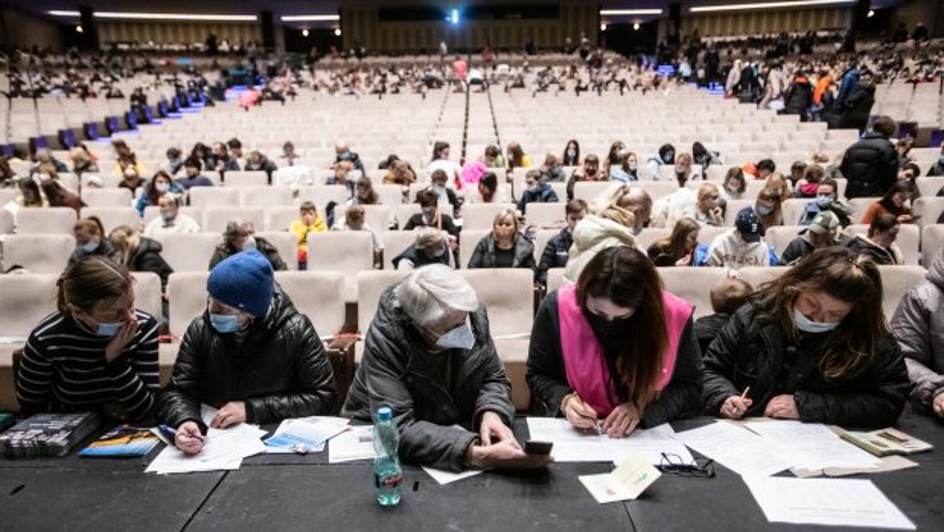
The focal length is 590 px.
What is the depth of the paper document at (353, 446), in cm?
181.2
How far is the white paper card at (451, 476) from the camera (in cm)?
165.1
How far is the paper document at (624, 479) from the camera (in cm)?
159.0
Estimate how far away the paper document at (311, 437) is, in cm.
188.3
